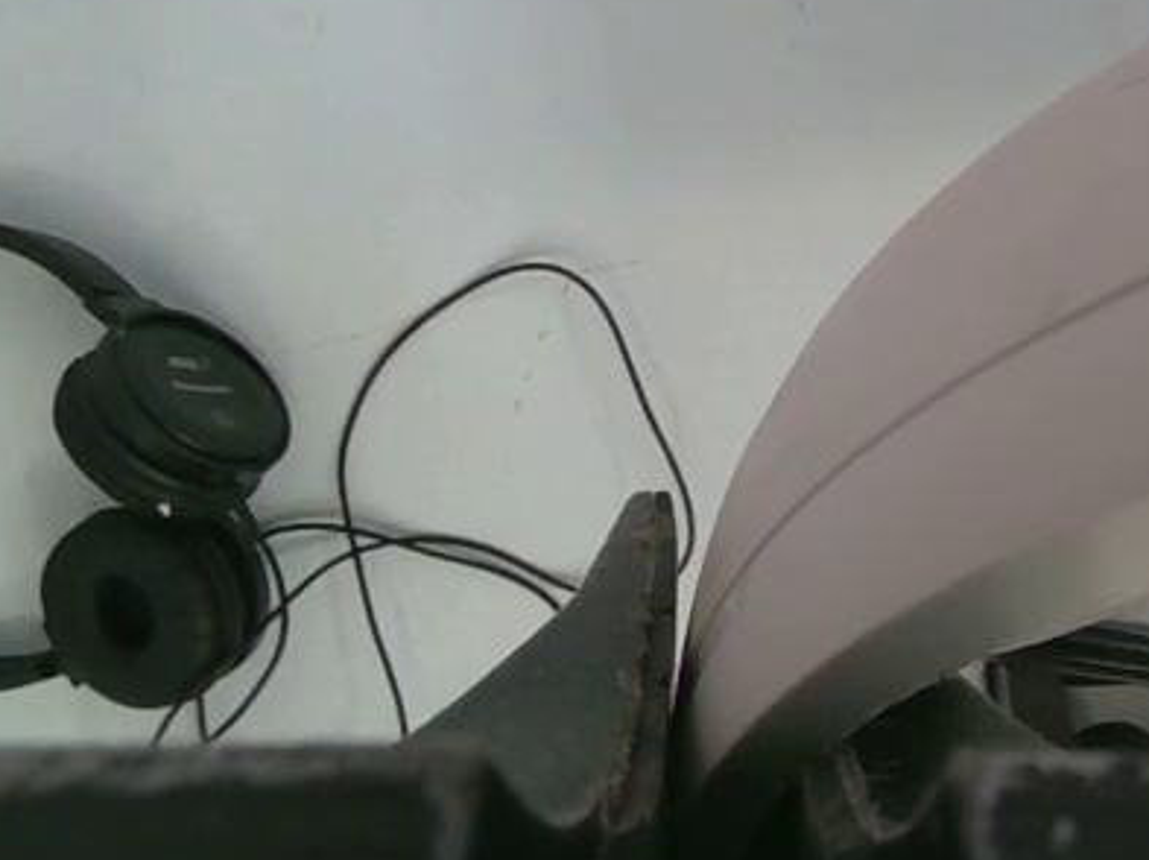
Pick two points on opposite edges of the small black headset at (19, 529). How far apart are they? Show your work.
Physical span ≈ 15.5 cm
Opposite edges: (0, 689), (56, 239)
Apparent span = √((56 − 0)² + (689 − 239)²) = 453 px
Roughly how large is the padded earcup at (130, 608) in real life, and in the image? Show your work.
Physical span ≈ 7.0 cm
Opposite edges: (42, 596), (256, 626)
Apparent span = √((256 − 42)² + (626 − 596)²) = 216 px
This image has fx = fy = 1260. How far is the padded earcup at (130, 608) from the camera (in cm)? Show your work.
Distance = focal length × physical span ÷ apparent span = 1260 × 7.0 ÷ 216 = 40.8 cm
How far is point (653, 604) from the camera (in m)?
0.107
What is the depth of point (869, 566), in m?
0.078
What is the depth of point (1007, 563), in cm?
7.0
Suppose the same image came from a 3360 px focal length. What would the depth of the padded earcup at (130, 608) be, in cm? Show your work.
Distance = focal length × physical span ÷ apparent span = 3360 × 7.0 ÷ 216 = 108.9 cm
